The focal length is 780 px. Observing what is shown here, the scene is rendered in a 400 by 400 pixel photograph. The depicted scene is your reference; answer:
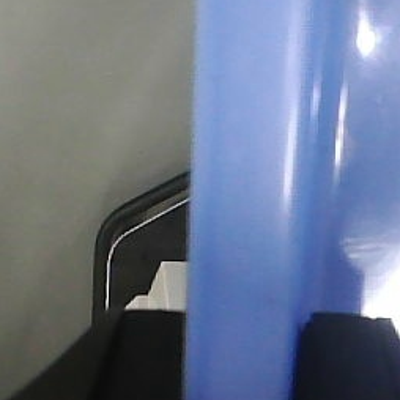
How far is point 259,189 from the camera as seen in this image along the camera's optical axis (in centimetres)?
9.6

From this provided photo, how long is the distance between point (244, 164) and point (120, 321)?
0.03m

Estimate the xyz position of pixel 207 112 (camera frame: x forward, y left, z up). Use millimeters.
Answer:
(96, -1, 11)

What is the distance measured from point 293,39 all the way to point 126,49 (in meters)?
0.90

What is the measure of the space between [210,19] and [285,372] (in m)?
0.04

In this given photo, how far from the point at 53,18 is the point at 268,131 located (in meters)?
0.89

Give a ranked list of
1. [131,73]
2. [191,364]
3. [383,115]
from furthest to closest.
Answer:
[131,73], [383,115], [191,364]

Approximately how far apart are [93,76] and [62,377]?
899 mm

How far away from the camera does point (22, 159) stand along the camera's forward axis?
0.96 m

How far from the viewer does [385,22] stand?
136 millimetres

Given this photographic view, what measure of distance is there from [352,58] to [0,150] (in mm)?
861

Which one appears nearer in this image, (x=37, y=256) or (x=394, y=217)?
(x=394, y=217)

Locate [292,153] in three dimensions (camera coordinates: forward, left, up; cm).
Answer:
(9.6, -1.1, 0.6)

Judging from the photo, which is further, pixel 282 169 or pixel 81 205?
pixel 81 205

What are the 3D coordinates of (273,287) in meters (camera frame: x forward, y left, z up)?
(0.098, -0.009, -0.011)

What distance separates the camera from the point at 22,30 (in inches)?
36.84

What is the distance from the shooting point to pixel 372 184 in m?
0.14

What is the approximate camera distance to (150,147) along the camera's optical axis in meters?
1.01

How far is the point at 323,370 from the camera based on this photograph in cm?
9.6

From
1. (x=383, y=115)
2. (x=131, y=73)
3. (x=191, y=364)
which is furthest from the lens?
(x=131, y=73)

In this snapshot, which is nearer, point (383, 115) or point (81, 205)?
point (383, 115)

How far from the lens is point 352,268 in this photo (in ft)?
0.49

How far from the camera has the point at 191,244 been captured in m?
0.10
